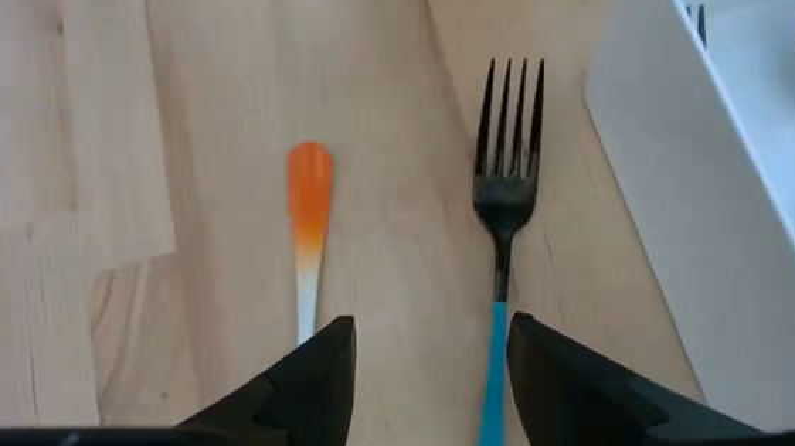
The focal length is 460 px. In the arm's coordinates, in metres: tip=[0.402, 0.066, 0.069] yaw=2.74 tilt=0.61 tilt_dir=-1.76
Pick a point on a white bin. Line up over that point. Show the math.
White bin: at (652, 180)
Going straight down, the gripper lands at: (448, 343)
Gap right in the image ≈ 0.074 m
Gap up in the image ≈ 0.055 m
Image right, in the arm's axes = (cos(yaw), sin(yaw)) = (cos(2.74), sin(2.74)) = (-0.920, 0.391)
Image up, in the arm's axes = (-sin(yaw), cos(yaw)) = (-0.391, -0.920)
Move = gap right * image right + gap up * image up = 0.074 * (-0.920, 0.391) + 0.055 * (-0.391, -0.920) = (-0.090, -0.022) m
Goal = tip + move = (0.402, 0.066) + (-0.090, -0.022) = (0.312, 0.044) m
Distance to move = sqrt((-0.090)^2 + (-0.022)^2) = 0.093 m
Lined up before the move (within 0.02 m)? 0.093 >= 0.02, so no
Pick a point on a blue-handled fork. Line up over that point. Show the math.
Blue-handled fork: at (502, 251)
Going straight down, the gripper lands at: (448, 343)
Gap right in the image ≈ 0.023 m
Gap up in the image ≈ 0.036 m
Image right, in the arm's axes = (cos(yaw), sin(yaw)) = (cos(2.74), sin(2.74)) = (-0.920, 0.391)
Image up, in the arm's axes = (-sin(yaw), cos(yaw)) = (-0.391, -0.920)
Move = gap right * image right + gap up * image up = 0.023 * (-0.920, 0.391) + 0.036 * (-0.391, -0.920) = (-0.035, -0.024) m
Goal = tip + move = (0.402, 0.066) + (-0.035, -0.024) = (0.367, 0.042) m
Distance to move = sqrt((-0.035)^2 + (-0.024)^2) = 0.042 m
Lined up before the move (within 0.02 m)? 0.042 >= 0.02, so no
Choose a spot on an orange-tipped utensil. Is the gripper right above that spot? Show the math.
Orange-tipped utensil: at (309, 221)
Going straight down, the gripper lands at: (448, 343)
Gap right in the image ≈ -0.057 m
Gap up in the image ≈ 0.051 m
Image right, in the arm's axes = (cos(yaw), sin(yaw)) = (cos(2.74), sin(2.74)) = (-0.920, 0.391)
Image up, in the arm's axes = (-sin(yaw), cos(yaw)) = (-0.391, -0.920)
Move = gap right * image right + gap up * image up = -0.057 * (-0.920, 0.391) + 0.051 * (-0.391, -0.920) = (0.032, -0.069) m
Goal = tip + move = (0.402, 0.066) + (0.032, -0.069) = (0.434, -0.003) m
Distance to move = sqrt(0.032^2 + (-0.069)^2) = 0.076 m
Lined up (within 0.02 m)? 0.076 >= 0.02, so no
